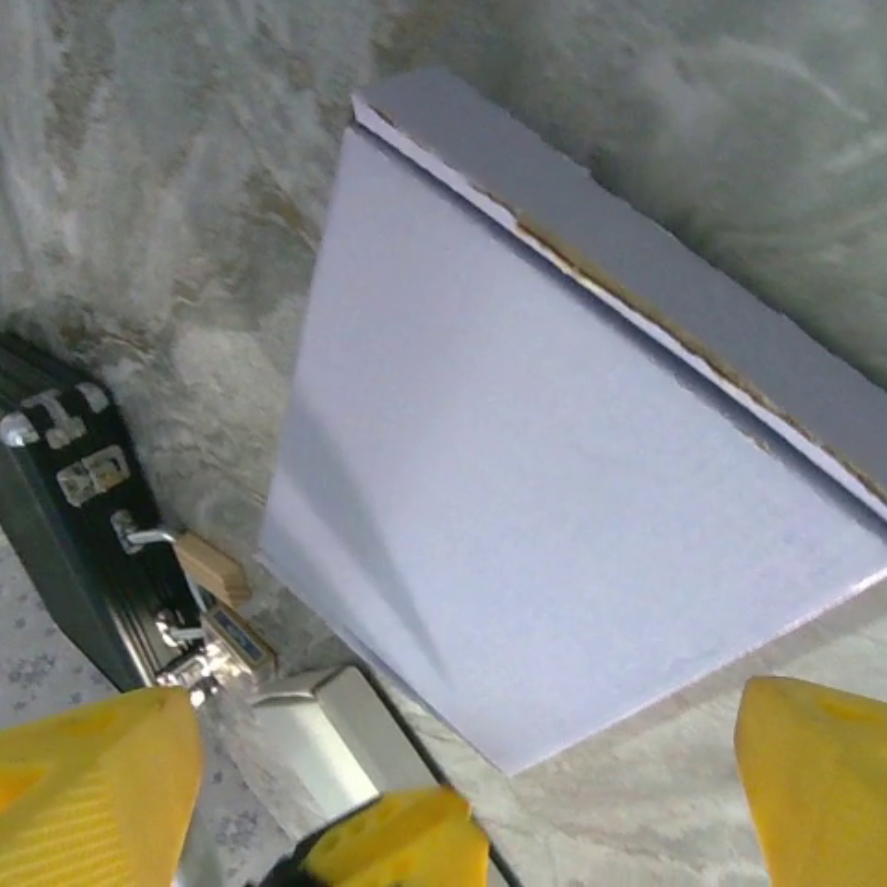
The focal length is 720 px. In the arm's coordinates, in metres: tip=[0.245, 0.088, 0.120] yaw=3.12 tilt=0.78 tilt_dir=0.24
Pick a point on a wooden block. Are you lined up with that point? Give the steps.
Wooden block: at (213, 571)
Spot straight below the gripper: (722, 470)
Offset right in the picture ~ -0.298 m
Offset up in the picture ~ -0.243 m
Picture right, in the arm's axes = (cos(yaw), sin(yaw)) = (cos(3.12), sin(3.12)) = (-1.000, 0.022)
Picture up, in the arm's axes = (-sin(yaw), cos(yaw)) = (-0.022, -1.000)
Move = offset right * picture right + offset up * picture up = -0.298 * (-1.000, 0.022) + (-0.243) * (-0.022, -1.000) = (0.303, 0.236) m
New position = tip + move = (0.245, 0.088) + (0.303, 0.236) = (0.548, 0.324) m
Length of the move = sqrt(0.303**2 + 0.236**2) = 0.384 m
Lined up (within 0.02 m)? 0.384 >= 0.02, so no
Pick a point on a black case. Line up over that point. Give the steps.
Black case: at (41, 435)
Spot straight below the gripper: (722, 470)
Offset right in the picture ~ -0.391 m
Offset up in the picture ~ -0.160 m, after correcting for the viewing angle (in raw pixels, the point is above the landing spot)
Picture right, in the arm's axes = (cos(yaw), sin(yaw)) = (cos(3.12), sin(3.12)) = (-1.000, 0.022)
Picture up, in the arm's axes = (-sin(yaw), cos(yaw)) = (-0.022, -1.000)
Move = offset right * picture right + offset up * picture up = -0.391 * (-1.000, 0.022) + (-0.160) * (-0.022, -1.000) = (0.395, 0.151) m
New position = tip + move = (0.245, 0.088) + (0.395, 0.151) = (0.640, 0.239) m
Length of the move = sqrt(0.395**2 + 0.151**2) = 0.423 m
Lined up already (within 0.02 m)? 0.423 >= 0.02, so no
